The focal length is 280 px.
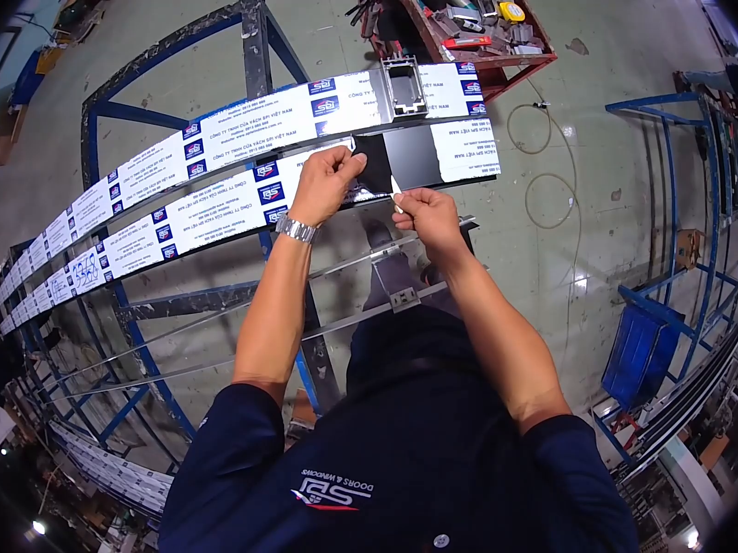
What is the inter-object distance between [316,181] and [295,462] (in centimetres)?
31.2

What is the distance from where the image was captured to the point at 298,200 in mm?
342

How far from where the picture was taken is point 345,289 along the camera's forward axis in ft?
4.503

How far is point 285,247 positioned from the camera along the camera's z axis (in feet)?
1.118

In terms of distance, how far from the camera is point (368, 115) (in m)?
0.386

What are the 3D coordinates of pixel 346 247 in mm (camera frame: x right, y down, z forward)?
(-103, -136, 1318)

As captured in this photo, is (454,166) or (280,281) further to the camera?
(454,166)

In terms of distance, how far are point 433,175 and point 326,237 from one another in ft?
3.138

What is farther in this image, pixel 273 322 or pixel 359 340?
pixel 359 340

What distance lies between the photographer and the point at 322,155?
13.21 inches

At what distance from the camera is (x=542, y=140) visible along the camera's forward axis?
113.9cm

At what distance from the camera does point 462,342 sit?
1.441 ft

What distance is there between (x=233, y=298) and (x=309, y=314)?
0.545 ft

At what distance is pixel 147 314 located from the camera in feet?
1.812

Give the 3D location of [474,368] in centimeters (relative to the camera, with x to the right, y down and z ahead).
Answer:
(15.2, 13.5, 37.4)

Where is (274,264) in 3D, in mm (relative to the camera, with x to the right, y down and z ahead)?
(-119, -14, 342)

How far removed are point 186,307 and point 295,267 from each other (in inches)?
15.29

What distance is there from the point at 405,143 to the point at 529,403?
1.336ft

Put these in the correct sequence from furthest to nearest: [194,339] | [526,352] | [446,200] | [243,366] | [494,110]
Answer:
[194,339] > [494,110] > [446,200] > [243,366] > [526,352]

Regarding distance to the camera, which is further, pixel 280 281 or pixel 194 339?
pixel 194 339

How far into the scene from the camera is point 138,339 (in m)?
0.609

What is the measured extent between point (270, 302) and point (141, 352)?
0.633 m

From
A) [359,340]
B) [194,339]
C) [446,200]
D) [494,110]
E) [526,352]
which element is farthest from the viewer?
[194,339]
